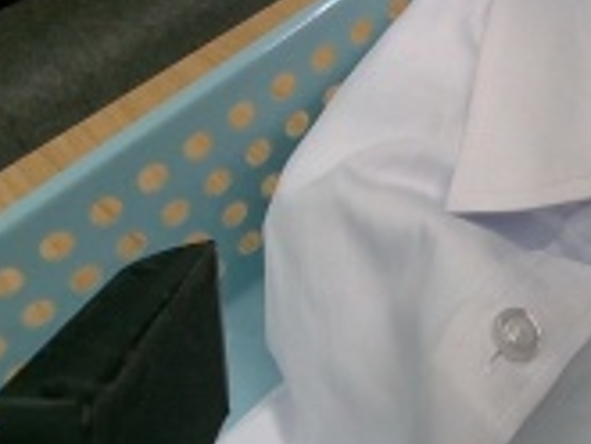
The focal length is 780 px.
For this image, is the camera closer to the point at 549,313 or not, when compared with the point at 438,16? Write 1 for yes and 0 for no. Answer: 1
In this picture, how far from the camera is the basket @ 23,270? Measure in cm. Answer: About 21.2cm.
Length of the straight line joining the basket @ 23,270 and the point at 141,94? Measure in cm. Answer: About 14.8cm.
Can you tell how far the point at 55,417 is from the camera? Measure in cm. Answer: About 6.5cm.
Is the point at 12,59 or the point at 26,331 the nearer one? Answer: The point at 26,331.
